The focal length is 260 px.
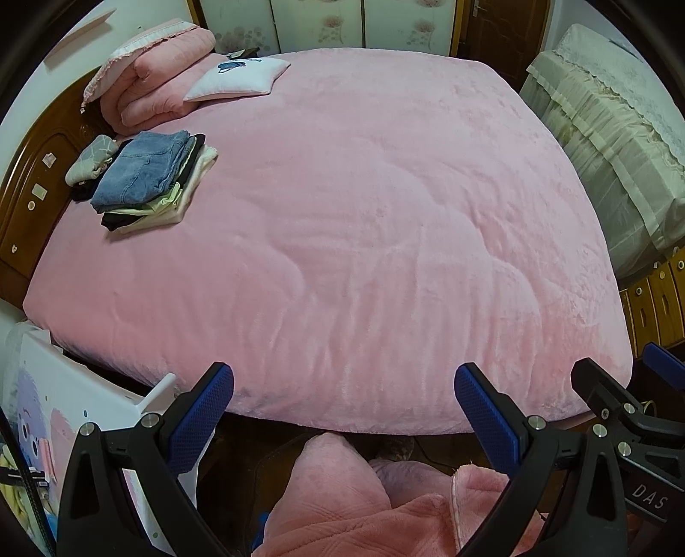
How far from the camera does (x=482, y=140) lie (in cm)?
62.1

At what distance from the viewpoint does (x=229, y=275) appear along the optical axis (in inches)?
18.93

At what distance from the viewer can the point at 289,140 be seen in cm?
65.8

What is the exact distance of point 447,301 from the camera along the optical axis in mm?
429

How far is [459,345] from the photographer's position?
0.399m

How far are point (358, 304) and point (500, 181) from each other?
494 millimetres

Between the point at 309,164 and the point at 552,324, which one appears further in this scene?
the point at 309,164

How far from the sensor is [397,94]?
764 mm

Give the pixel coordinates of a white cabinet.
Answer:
(64, 406)

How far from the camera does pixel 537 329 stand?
393 millimetres

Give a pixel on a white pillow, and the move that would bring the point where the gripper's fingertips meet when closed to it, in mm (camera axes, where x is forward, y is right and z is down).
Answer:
[240, 77], offset (666, -425, -950)

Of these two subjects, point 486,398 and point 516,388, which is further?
point 516,388

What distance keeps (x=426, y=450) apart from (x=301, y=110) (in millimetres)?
1253

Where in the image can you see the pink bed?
[364, 223]

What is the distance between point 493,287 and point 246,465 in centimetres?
110.5

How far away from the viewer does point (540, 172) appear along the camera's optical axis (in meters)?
0.552

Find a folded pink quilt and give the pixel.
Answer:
(154,77)

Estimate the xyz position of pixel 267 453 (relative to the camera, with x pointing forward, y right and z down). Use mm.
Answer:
(911, -297, 664)

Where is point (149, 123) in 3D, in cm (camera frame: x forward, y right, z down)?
(84.7, -93.6, -82.5)

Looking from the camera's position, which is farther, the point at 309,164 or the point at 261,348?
the point at 309,164

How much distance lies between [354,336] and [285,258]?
0.642 feet
